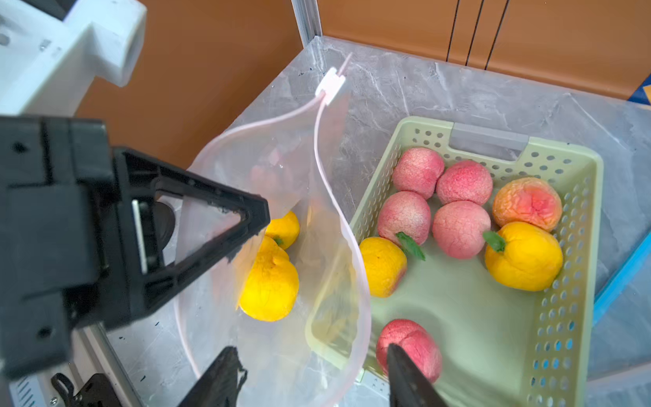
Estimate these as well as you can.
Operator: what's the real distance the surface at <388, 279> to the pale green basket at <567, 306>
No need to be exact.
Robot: ~16 centimetres
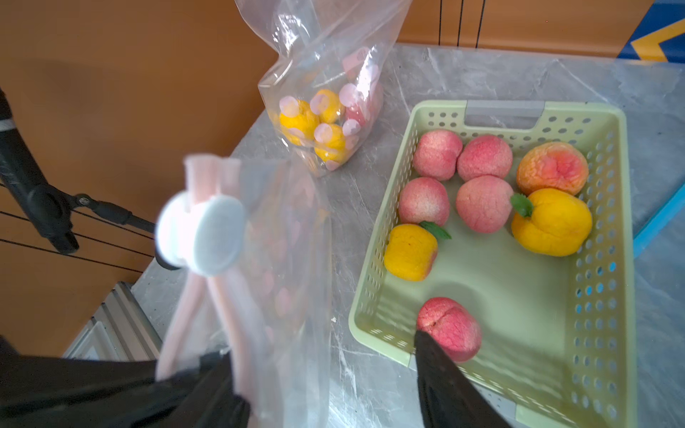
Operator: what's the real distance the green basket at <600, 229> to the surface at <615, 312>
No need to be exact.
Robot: ~7 centimetres
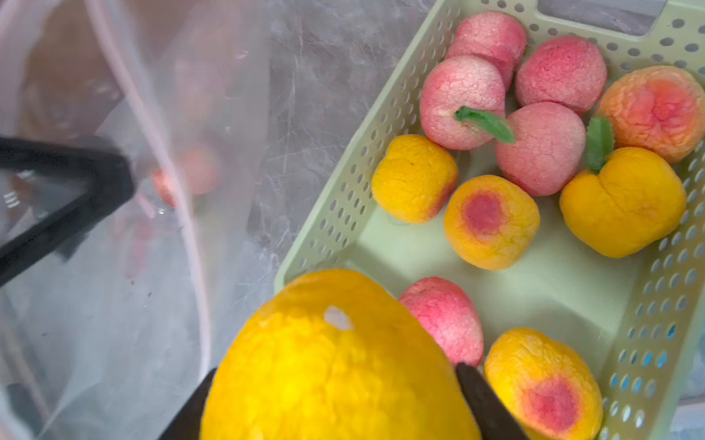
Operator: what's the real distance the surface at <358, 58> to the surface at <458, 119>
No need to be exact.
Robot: ~17 centimetres
